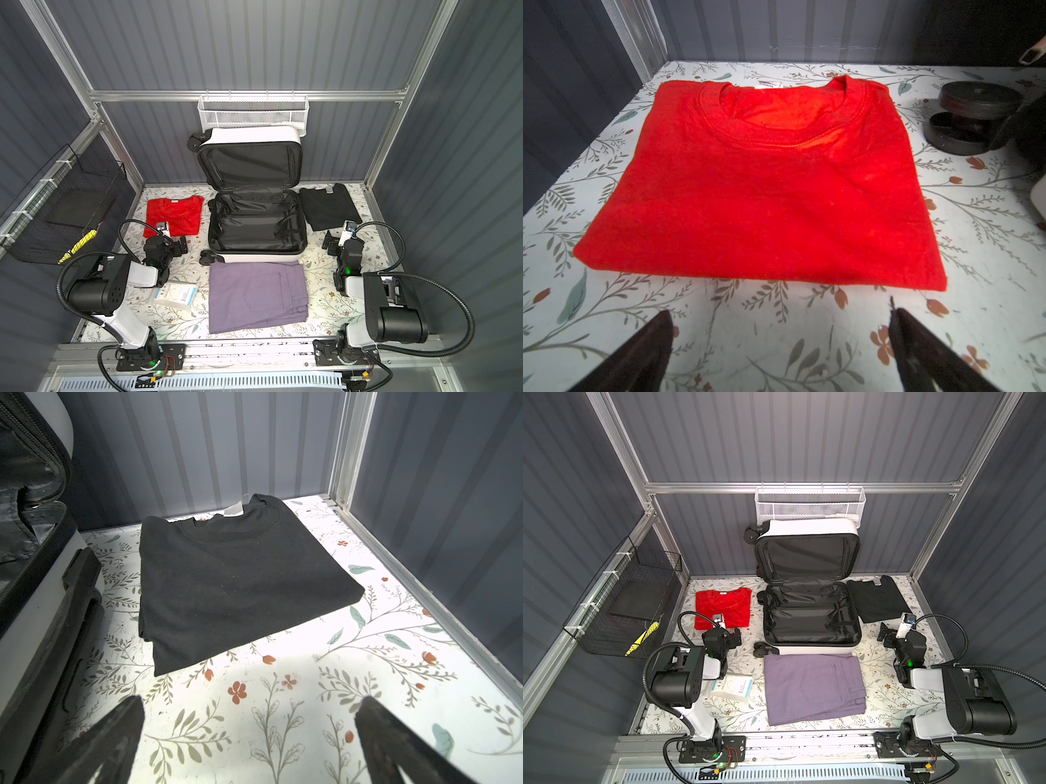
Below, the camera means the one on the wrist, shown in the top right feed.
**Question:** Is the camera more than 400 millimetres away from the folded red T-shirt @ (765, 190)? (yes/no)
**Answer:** No

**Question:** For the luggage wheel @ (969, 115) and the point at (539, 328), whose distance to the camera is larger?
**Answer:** the luggage wheel @ (969, 115)

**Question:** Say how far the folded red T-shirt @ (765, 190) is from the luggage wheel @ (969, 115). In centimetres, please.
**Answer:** They're about 17.7 centimetres apart.

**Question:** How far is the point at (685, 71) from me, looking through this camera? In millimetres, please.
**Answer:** Looks like 328 millimetres.

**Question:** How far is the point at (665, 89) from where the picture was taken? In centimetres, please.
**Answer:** Depth: 25.1 centimetres.

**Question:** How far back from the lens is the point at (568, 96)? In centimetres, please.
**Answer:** Roughly 26.2 centimetres.

